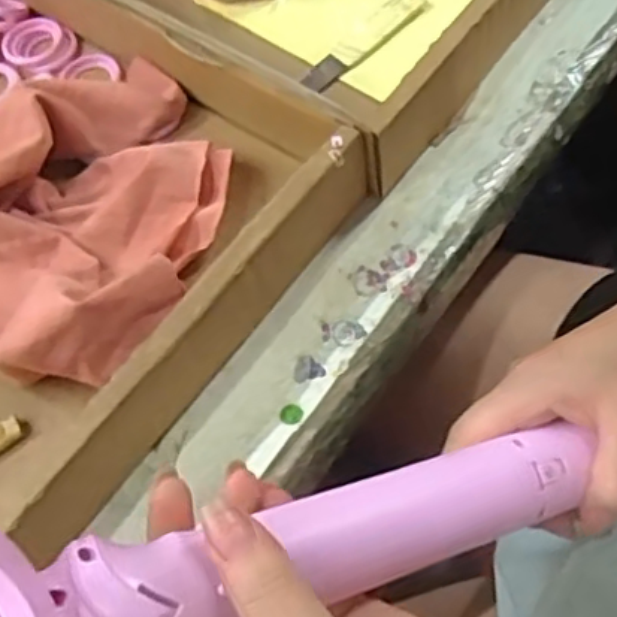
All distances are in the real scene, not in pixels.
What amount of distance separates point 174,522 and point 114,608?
54 millimetres

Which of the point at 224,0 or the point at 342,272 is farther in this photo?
the point at 224,0

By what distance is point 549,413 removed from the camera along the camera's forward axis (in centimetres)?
34.8

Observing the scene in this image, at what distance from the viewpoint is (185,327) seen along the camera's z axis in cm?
38.1

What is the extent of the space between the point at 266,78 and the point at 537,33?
182 mm

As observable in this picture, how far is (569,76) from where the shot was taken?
19.07 inches

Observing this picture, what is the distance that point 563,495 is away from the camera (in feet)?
1.103

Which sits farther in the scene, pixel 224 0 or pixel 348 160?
pixel 224 0

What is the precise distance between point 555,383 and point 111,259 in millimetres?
235

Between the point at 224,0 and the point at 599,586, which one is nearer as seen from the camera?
the point at 599,586

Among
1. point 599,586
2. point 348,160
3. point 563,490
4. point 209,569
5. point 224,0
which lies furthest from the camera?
point 224,0

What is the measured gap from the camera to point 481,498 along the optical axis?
12.68 inches

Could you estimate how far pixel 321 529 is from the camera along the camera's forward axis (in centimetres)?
29.4

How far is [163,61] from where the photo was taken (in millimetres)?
483

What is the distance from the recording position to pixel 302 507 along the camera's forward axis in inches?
11.93

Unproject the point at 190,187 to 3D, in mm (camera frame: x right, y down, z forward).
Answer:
(-60, -64, 446)

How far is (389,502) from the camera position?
0.310 metres

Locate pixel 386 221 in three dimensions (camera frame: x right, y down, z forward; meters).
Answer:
(0.044, -0.048, 0.458)

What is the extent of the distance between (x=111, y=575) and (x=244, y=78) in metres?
0.277

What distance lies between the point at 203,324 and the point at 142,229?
84 mm

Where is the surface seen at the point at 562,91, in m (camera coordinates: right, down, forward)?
(0.151, -0.128, 0.480)

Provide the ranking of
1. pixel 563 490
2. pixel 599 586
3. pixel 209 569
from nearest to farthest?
pixel 209 569, pixel 563 490, pixel 599 586

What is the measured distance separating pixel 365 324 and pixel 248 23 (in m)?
0.222
